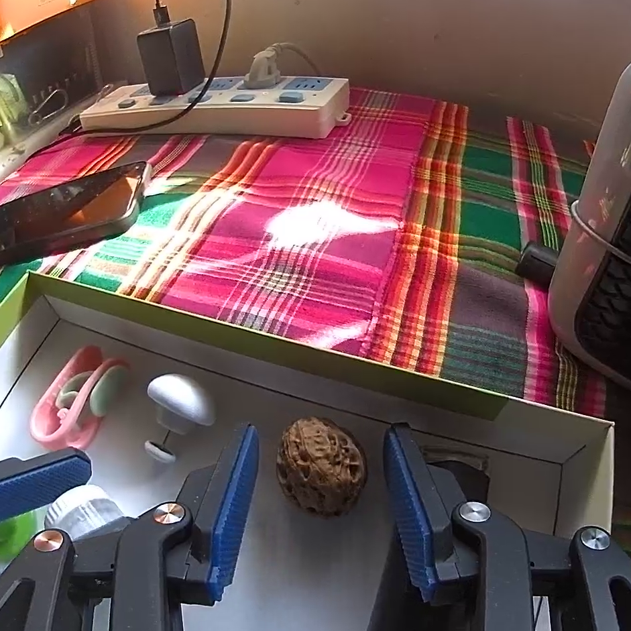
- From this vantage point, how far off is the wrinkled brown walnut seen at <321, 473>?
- About 10.9 centimeters.
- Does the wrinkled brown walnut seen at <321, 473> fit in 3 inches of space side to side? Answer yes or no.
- yes
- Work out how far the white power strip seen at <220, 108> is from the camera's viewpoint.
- The depth is 27.9 centimeters.
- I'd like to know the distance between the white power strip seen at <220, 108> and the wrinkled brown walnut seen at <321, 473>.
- Estimated: 28.1 centimeters.
